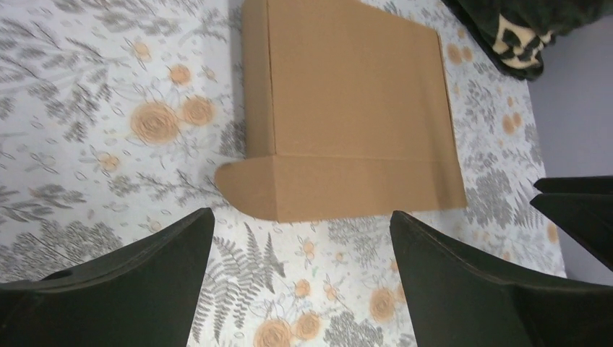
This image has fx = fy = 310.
Euclidean distance to the cardboard seen at (352, 157) from fingertips: 171 mm
